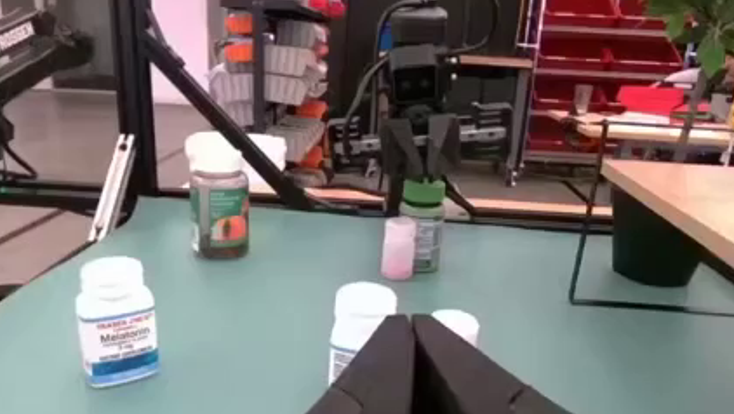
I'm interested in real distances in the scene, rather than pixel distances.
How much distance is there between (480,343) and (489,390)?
424 millimetres

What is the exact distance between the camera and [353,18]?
3.420 meters

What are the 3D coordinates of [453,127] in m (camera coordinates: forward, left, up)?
(0.552, -0.082, 0.076)

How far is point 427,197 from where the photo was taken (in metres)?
0.595

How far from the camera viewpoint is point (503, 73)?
138.32 inches

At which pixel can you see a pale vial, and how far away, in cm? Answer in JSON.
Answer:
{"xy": [399, 246], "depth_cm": 58.2}

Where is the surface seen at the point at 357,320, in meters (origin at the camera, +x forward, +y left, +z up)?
(0.354, 0.006, -0.072)

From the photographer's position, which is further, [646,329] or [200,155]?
[200,155]

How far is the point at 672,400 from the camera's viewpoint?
0.412m

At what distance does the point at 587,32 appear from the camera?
363.0 centimetres

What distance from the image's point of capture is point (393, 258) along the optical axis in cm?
58.6

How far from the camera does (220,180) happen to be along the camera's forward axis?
1.949 ft

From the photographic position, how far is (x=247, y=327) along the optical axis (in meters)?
0.478

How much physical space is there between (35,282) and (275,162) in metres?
0.338

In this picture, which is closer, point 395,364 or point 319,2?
point 395,364

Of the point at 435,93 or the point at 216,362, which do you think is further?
the point at 435,93

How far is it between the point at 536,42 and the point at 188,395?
3619 millimetres

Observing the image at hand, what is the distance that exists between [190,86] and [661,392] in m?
0.610

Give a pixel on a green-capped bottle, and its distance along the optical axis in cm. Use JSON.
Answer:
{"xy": [423, 221], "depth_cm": 59.5}
